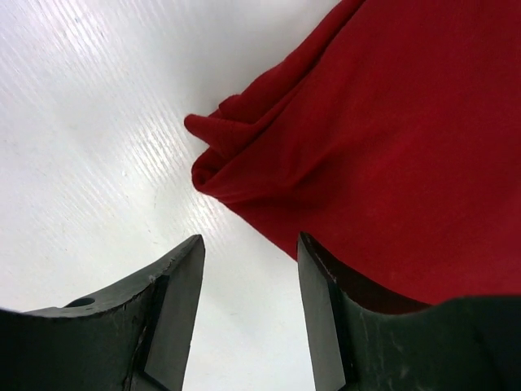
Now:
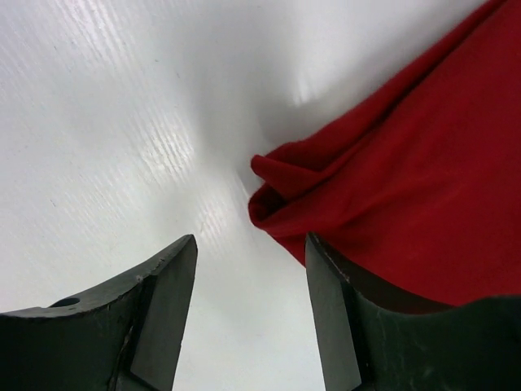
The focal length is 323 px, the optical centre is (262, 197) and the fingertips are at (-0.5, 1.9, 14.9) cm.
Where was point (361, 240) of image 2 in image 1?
[316, 199]
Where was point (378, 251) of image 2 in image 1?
[335, 210]
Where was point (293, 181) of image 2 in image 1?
[229, 137]
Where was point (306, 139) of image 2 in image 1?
[242, 92]
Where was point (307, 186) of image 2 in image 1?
[243, 142]
